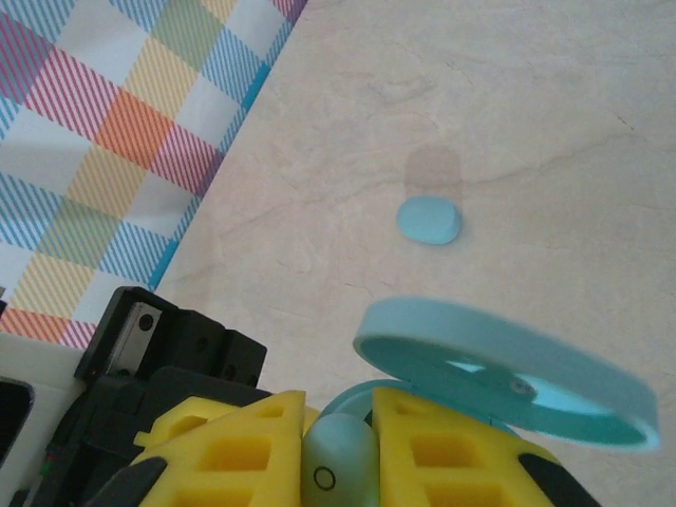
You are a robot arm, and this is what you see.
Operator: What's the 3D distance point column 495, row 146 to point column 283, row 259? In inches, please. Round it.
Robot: 11
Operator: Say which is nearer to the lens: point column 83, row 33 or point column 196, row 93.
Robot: point column 83, row 33
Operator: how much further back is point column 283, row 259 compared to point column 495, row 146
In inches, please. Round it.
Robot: 5
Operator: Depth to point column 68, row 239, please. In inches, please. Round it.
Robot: 24
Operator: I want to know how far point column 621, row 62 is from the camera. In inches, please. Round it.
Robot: 13
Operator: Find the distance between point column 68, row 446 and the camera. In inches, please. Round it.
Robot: 5
